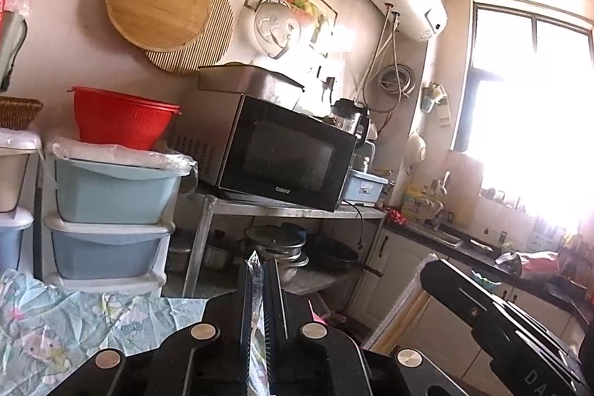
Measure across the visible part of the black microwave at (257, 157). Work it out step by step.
True size ~ 25.4 cm
Edge pixels: (247, 194), (274, 103)
Size in pixels = sqrt((274 - 247)**2 + (194 - 103)**2) = 95 px
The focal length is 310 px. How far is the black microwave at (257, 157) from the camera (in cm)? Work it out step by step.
Depth = focal length * true size / size in pixels = 310 * 25.4 / 95 = 82.9 cm
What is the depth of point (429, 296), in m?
0.14
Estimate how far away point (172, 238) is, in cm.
107.2
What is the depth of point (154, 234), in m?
0.71
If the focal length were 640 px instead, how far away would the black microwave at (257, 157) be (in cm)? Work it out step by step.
Depth = focal length * true size / size in pixels = 640 * 25.4 / 95 = 171.1 cm
